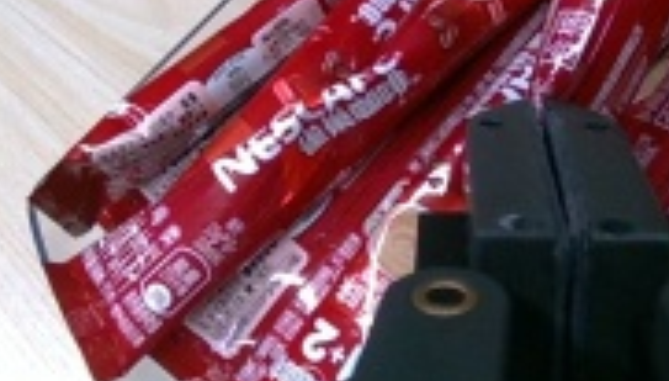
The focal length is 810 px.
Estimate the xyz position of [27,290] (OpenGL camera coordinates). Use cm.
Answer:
(-8.1, -2.6, -23.5)

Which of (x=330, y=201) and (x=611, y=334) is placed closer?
(x=611, y=334)

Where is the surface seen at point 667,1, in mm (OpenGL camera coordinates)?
(50, 28, -114)

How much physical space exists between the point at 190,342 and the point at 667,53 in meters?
0.103

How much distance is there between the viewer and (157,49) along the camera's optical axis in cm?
26.4

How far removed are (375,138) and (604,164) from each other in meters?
0.073

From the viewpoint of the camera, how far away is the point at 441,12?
14.7 cm

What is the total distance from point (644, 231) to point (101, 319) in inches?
4.21

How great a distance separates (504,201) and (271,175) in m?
0.074

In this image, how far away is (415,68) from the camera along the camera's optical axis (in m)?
0.146

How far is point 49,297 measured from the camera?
9.12 inches

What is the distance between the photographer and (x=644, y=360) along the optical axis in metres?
0.073

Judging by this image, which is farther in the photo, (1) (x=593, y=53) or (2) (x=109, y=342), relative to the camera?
(2) (x=109, y=342)

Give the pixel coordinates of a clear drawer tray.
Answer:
(234, 16)

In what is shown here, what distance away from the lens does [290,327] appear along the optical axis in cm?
15.2

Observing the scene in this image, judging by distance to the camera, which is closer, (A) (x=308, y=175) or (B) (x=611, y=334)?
(B) (x=611, y=334)

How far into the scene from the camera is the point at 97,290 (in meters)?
0.153

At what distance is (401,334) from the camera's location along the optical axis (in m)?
0.066
